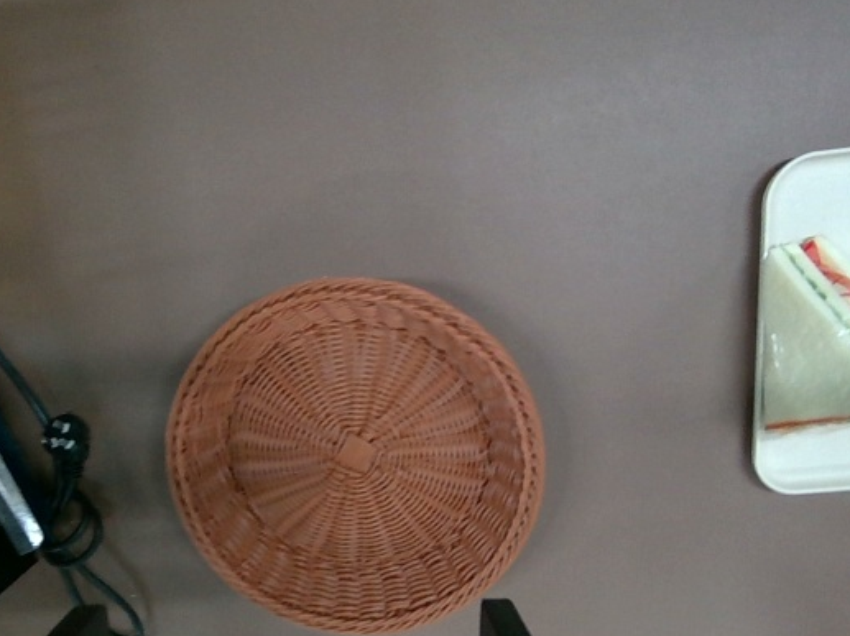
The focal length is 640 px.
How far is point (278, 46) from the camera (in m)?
0.468
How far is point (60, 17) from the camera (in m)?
0.473
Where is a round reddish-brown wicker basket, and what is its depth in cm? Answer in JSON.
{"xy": [354, 452], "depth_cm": 52.9}
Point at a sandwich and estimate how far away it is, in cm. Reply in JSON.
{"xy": [821, 354], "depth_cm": 44.4}
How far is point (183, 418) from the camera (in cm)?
48.8
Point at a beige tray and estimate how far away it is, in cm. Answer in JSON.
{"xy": [817, 467], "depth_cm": 52.1}
